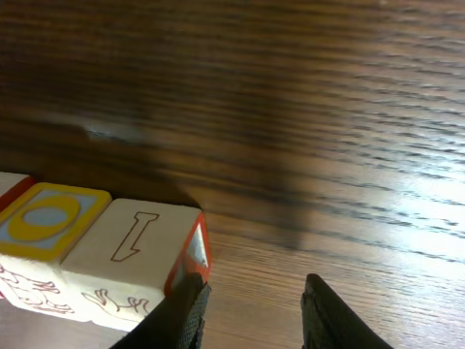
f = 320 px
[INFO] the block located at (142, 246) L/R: left
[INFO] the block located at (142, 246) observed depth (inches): 3
